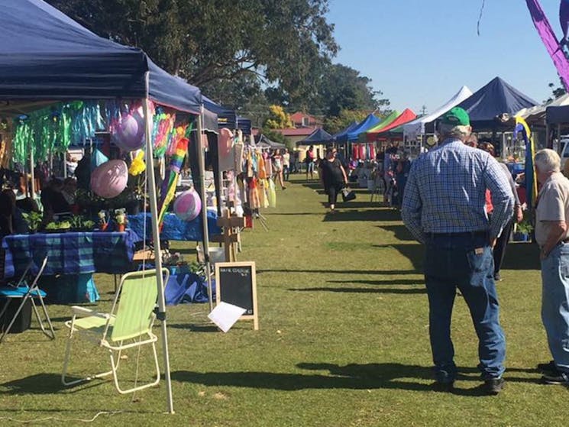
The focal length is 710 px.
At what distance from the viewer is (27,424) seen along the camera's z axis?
450 cm

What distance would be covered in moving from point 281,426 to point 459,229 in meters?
1.75

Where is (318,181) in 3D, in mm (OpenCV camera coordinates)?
(1786, -1705, 37500)

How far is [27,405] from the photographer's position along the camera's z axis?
15.9ft

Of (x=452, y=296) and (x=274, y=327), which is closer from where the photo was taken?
(x=452, y=296)

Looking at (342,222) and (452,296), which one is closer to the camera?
(452,296)

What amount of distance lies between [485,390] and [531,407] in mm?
345

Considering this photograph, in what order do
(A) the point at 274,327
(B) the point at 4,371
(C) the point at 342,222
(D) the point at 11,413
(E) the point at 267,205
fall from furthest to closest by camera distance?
(E) the point at 267,205
(C) the point at 342,222
(A) the point at 274,327
(B) the point at 4,371
(D) the point at 11,413

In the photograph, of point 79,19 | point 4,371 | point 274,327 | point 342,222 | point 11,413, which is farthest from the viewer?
point 79,19

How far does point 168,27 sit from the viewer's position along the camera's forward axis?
28406mm

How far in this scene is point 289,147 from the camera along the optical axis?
7575 cm

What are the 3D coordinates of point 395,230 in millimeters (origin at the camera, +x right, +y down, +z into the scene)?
(2368, 359, 15086)

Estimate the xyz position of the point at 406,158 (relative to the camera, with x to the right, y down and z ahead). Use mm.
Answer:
(3613, -1626, 20859)

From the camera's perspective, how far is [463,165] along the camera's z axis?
15.6 ft

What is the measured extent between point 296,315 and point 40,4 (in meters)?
3.91

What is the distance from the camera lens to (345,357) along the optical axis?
19.3ft

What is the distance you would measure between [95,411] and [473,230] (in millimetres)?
2824

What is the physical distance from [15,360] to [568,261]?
4521 mm

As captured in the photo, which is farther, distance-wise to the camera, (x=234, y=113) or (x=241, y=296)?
(x=234, y=113)

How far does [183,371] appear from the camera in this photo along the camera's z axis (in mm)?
5590

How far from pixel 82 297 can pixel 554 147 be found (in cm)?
984

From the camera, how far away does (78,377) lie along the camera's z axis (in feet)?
18.0

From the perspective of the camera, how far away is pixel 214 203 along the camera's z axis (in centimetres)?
1265
